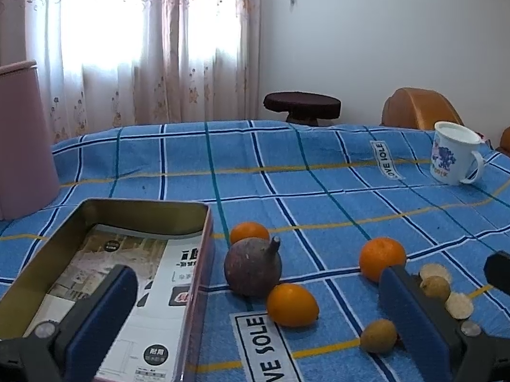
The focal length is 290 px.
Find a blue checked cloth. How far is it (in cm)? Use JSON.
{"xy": [317, 186], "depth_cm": 43.3}
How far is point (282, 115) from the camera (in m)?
2.428
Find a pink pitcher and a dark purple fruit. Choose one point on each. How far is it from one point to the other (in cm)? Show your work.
Pink pitcher: at (33, 177), depth: about 33.0 cm
Dark purple fruit: at (253, 261), depth: about 22.5 cm
Gap across the image: about 32.7 cm
Depth gap = 33.0 - 22.5 = 10.5 cm
Straight-line distance = sqrt(gap across the image^2 + depth gap^2) = sqrt(32.7^2 + 10.5^2) = 34.3 cm
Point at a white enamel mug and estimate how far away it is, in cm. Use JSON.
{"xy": [455, 156], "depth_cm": 43.1}
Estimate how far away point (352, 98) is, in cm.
243.5
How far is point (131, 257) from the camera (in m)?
0.274
